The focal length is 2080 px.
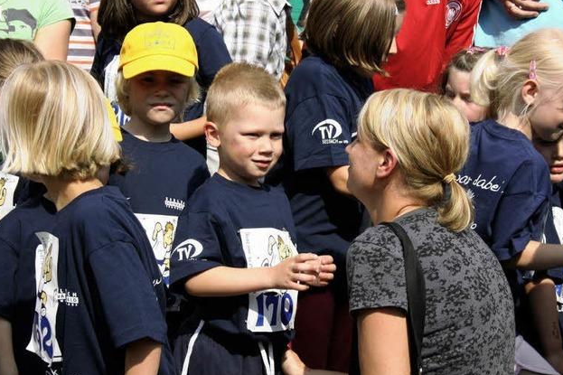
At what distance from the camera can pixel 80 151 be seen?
663cm

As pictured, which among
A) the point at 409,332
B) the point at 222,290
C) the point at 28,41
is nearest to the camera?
the point at 409,332

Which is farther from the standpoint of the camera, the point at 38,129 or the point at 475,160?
the point at 475,160

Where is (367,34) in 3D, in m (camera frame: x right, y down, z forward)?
(0.38, -0.68, 9.30)

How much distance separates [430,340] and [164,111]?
3.21 metres

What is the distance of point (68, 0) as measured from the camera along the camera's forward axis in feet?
41.1

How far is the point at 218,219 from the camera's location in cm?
789

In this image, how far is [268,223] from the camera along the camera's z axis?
26.8 ft

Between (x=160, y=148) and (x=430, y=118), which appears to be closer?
(x=430, y=118)

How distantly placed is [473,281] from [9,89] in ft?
5.78

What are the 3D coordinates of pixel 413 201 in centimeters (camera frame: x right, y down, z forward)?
(41, 4, 643)

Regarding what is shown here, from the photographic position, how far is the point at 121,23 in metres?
10.8

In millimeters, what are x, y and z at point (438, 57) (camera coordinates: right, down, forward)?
(1002, -829, 13288)

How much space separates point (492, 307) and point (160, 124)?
10.2 ft

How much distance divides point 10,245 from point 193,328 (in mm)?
957

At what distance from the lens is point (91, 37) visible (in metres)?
13.0

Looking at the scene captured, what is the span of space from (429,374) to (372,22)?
3.51 meters

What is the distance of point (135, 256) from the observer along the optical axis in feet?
21.2

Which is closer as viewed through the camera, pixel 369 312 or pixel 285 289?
pixel 369 312

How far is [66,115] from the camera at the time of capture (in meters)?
6.65

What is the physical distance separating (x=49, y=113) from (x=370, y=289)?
1317 millimetres

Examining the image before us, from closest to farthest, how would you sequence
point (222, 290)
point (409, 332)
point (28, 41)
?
point (409, 332)
point (222, 290)
point (28, 41)

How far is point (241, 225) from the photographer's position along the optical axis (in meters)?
7.99
